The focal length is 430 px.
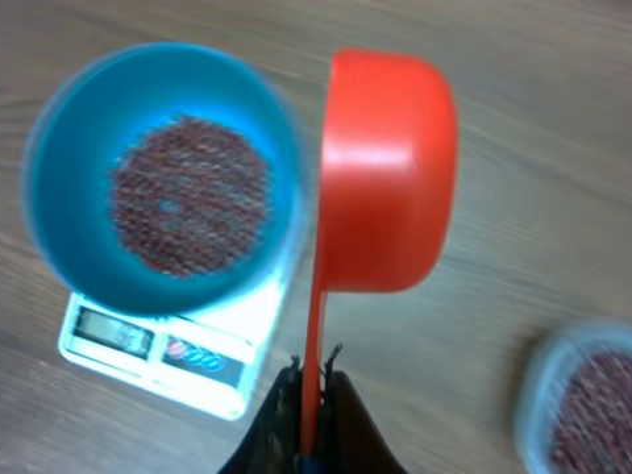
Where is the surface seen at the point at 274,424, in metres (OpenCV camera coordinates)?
(-0.006, 0.029, 0.067)

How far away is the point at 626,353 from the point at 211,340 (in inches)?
11.14

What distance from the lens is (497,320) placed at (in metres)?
0.334

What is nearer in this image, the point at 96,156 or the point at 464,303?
the point at 96,156

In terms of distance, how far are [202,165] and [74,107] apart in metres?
0.086

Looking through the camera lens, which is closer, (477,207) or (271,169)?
(271,169)

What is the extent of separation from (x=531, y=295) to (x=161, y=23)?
1.272 ft

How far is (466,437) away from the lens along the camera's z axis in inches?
12.85

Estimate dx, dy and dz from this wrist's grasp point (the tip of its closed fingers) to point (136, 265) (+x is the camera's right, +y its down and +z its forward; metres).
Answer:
(-0.128, -0.014, 0.208)

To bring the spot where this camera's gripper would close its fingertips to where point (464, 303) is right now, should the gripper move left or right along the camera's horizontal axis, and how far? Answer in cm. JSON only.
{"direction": "right", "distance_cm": 11.6}

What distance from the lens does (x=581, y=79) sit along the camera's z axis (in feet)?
1.148

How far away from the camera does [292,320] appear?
1.121ft

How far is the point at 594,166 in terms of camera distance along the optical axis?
1.123 ft

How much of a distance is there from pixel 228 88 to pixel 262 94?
4.0cm

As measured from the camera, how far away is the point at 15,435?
13.56 inches

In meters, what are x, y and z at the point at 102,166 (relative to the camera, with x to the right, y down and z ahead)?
(-0.152, -0.050, 0.306)

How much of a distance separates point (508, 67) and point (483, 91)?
0.099ft

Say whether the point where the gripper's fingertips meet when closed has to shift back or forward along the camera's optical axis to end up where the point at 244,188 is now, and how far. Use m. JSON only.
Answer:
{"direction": "forward", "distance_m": 0.213}

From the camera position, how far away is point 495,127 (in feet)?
1.147

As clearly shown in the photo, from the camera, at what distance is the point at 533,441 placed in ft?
0.843

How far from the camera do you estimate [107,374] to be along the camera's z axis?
0.345 meters

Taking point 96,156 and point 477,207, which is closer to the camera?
point 96,156

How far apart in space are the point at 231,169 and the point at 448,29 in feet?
0.729

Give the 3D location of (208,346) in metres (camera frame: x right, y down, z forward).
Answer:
(-0.080, 0.083, 0.323)

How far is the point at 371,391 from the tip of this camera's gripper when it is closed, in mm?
257
